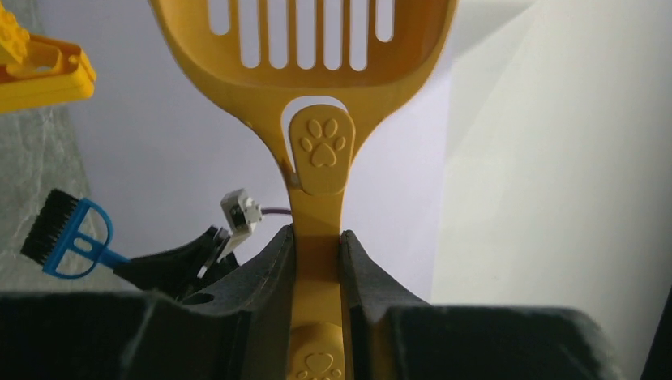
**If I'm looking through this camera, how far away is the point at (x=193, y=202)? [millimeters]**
828 mm from the camera.

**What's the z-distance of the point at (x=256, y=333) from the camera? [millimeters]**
Roughly 69 mm.

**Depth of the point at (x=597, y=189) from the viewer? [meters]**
Looks like 1.091 m.

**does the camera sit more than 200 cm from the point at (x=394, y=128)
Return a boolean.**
false

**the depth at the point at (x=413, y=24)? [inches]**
I'd say 5.0 in.

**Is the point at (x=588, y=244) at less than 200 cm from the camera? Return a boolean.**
true

